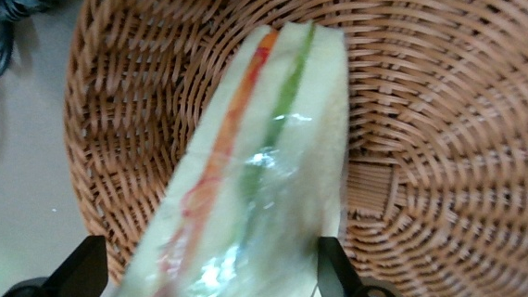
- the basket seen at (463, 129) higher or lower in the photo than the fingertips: higher
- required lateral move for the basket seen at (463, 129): right
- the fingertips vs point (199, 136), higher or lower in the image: lower
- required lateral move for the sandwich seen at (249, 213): right
